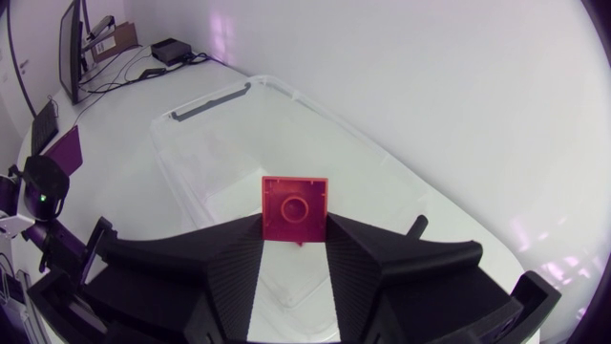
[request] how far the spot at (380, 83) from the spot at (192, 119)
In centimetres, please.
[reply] 35.7 cm
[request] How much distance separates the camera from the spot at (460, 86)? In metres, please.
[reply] 0.289 m
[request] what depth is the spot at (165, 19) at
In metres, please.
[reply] 0.824 m
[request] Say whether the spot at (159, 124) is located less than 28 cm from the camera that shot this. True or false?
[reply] True
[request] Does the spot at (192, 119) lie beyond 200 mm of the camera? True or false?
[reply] True
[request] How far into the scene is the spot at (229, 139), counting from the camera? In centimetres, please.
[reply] 32.4 cm
